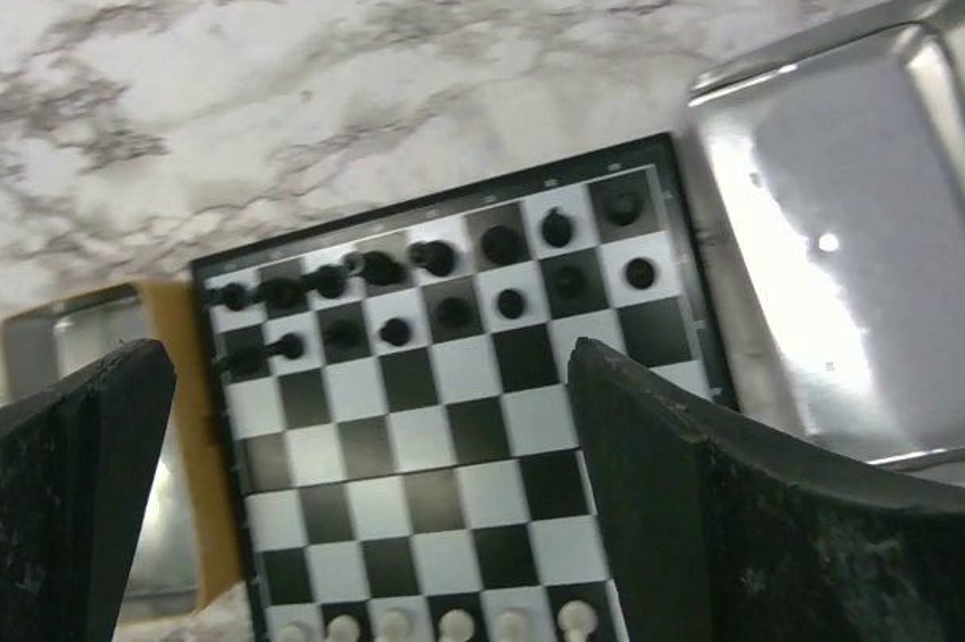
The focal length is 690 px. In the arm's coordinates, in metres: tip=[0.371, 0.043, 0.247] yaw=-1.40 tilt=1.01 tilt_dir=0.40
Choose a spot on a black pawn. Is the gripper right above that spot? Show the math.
Black pawn: pixel (512, 304)
Going straight down, the gripper lands at: (526, 339)
Offset right in the image ≈ -0.006 m
Offset up in the image ≈ 0.018 m
Image right, in the arm's axes = (cos(yaw), sin(yaw)) = (cos(-1.40), sin(-1.40)) = (0.170, -0.985)
Image up, in the arm's axes = (-sin(yaw), cos(yaw)) = (0.985, 0.170)
Move = offset right × image right + offset up × image up = -0.006 × (0.170, -0.985) + 0.018 × (0.985, 0.170) = (0.017, 0.009) m
Target = tip + move = (0.371, 0.043) + (0.017, 0.009) = (0.388, 0.052) m
Distance to move = √(0.017² + 0.009²) = 0.019 m
Lined up (within 0.02 m)? 0.019 < 0.02, so yes
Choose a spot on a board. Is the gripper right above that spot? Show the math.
Board: pixel (409, 482)
Going straight down, the gripper lands at: (526, 339)
Offset right in the image ≈ -0.064 m
Offset up in the image ≈ -0.075 m
Image right, in the arm's axes = (cos(yaw), sin(yaw)) = (cos(-1.40), sin(-1.40)) = (0.170, -0.985)
Image up, in the arm's axes = (-sin(yaw), cos(yaw)) = (0.985, 0.170)
Move = offset right × image right + offset up × image up = -0.064 × (0.170, -0.985) + (-0.075) × (0.985, 0.170) = (-0.085, 0.050) m
Target = tip + move = (0.371, 0.043) + (-0.085, 0.050) = (0.286, 0.093) m
Distance to move = √((-0.085)² + 0.050²) = 0.099 m
Lined up (within 0.02 m)? 0.099 ≥ 0.02, so no
